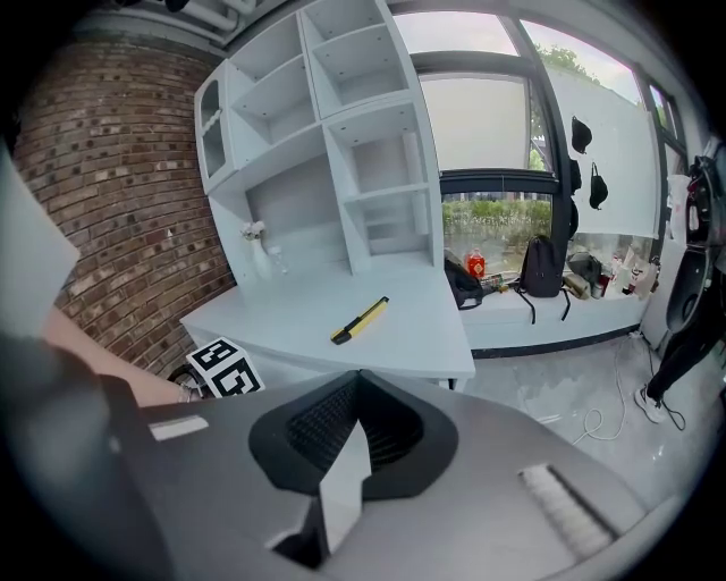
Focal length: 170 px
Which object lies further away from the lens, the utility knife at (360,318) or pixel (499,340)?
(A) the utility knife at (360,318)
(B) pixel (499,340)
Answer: (B)
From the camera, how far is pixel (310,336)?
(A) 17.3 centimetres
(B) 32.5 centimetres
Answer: (B)
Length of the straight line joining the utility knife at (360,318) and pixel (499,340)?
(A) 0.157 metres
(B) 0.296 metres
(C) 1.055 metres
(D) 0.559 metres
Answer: (C)
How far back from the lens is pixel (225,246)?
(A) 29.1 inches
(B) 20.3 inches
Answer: (A)
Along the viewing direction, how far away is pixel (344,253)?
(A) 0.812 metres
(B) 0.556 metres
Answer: (A)
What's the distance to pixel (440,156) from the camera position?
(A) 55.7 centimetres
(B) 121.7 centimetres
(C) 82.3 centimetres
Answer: (C)
